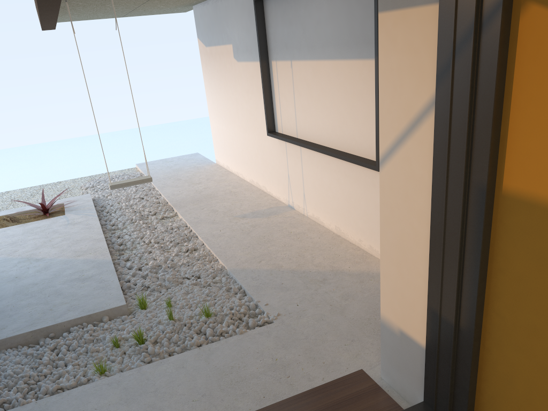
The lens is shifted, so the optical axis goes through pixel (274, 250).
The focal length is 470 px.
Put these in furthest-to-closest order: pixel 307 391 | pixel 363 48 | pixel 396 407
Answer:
pixel 363 48 → pixel 307 391 → pixel 396 407

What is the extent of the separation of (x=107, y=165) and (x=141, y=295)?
8.89 metres

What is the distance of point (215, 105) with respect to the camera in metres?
6.64

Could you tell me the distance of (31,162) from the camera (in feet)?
41.6

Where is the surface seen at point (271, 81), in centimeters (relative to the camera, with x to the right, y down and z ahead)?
(-2, -168, 469)

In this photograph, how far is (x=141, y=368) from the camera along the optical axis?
8.94 feet

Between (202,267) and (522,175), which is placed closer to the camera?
(522,175)

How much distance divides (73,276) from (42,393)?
139cm

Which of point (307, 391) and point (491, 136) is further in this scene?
point (307, 391)

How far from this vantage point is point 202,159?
771cm

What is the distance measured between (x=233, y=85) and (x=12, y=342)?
12.9ft

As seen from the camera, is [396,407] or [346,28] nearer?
[396,407]

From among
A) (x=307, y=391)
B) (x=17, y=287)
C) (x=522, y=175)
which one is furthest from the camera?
(x=17, y=287)

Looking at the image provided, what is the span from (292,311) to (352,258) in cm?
88

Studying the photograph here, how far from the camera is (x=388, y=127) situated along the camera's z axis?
74.2 inches

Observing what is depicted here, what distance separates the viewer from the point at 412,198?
6.11ft

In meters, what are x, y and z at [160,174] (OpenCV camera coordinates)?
(-1.70, -1.13, 7.05)

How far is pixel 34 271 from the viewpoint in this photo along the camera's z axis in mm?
4018

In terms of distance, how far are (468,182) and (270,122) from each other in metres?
3.56

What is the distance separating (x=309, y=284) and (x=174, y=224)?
2115mm

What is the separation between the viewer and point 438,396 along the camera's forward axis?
195 centimetres

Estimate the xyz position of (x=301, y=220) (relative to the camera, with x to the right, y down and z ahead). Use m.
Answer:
(0.27, -0.30, 4.69)

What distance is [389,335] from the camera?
2.28 m
